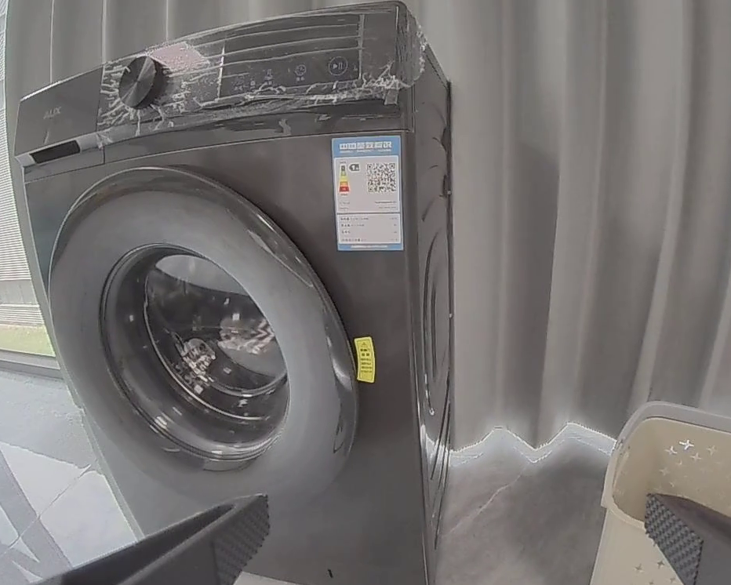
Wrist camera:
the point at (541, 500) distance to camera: 758mm
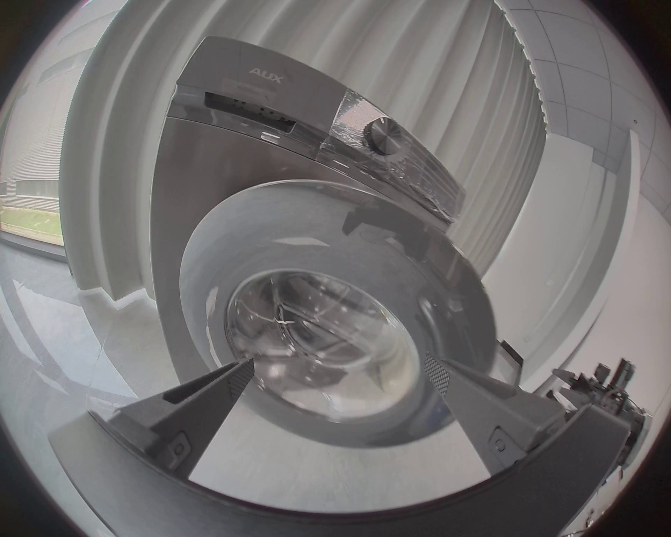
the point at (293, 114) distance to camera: 179mm
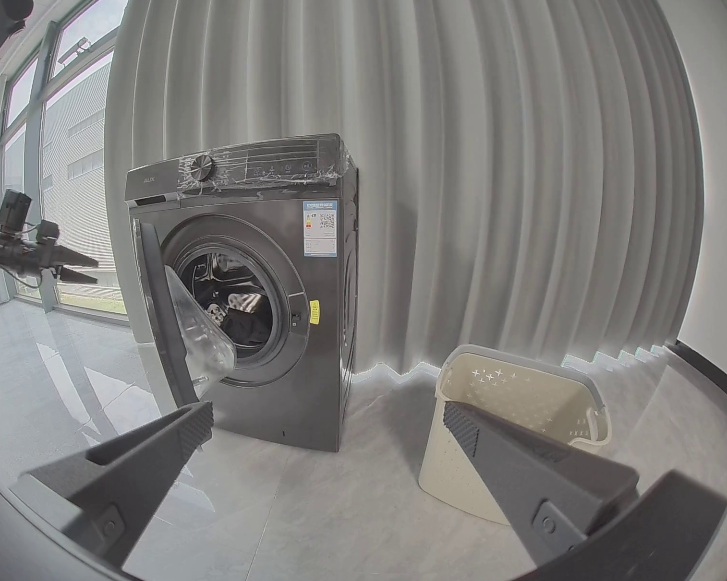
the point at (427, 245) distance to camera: 918mm
